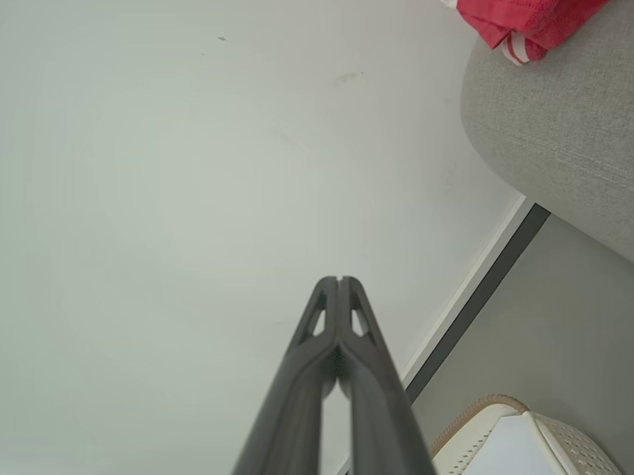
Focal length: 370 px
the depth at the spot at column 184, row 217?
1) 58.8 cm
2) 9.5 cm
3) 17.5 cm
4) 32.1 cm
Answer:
1
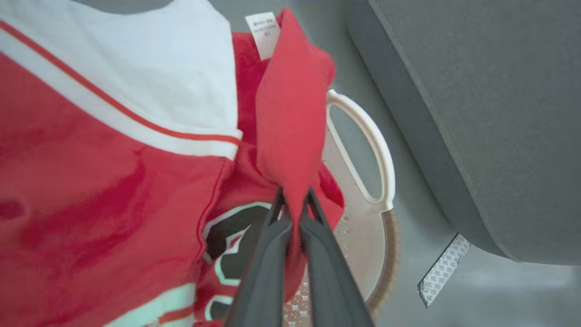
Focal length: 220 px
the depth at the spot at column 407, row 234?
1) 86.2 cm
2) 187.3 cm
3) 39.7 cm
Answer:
3
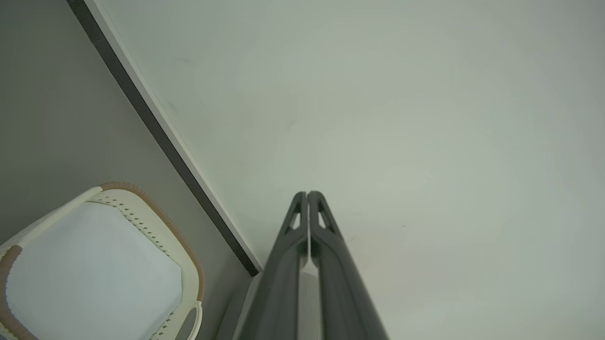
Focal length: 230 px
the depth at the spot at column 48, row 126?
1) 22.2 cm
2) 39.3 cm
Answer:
2
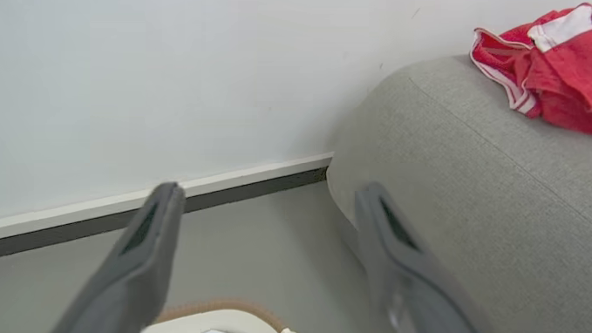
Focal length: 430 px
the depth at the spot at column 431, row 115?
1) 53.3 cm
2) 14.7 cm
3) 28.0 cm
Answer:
1
